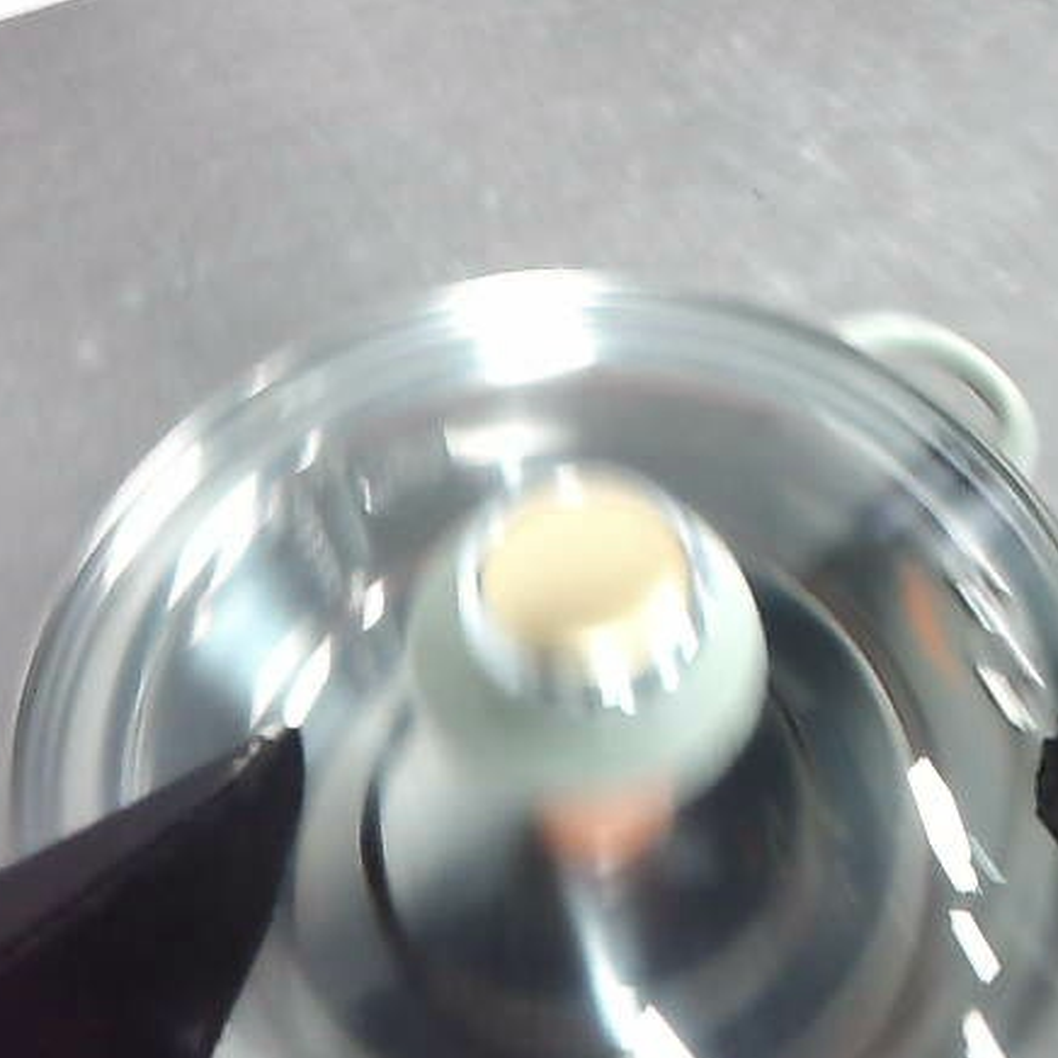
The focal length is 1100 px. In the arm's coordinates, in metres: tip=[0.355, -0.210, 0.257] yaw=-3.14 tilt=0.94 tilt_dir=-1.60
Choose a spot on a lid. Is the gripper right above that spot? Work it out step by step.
Lid: at (668, 644)
Spot straight below the gripper: (649, 1031)
Gap right in the picture ≈ 0.001 m
Gap up in the picture ≈ 0.049 m
Picture right, in the arm's axes = (cos(yaw), sin(yaw)) = (cos(-3.14), sin(-3.14)) = (-1.000, -0.002)
Picture up, in the arm's axes = (-sin(yaw), cos(yaw)) = (0.002, -1.000)
Move = gap right · picture right + gap up · picture up = 0.001 · (-1.000, -0.002) + 0.049 · (0.002, -1.000) = (-0.001, -0.049) m
Target = tip + move = (0.355, -0.210) + (-0.001, -0.049) = (0.354, -0.259) m
Length of the move = √((-0.001)² + (-0.049)²) = 0.049 m
Lined up (within 0.02 m)? 0.049 ≥ 0.02, so no
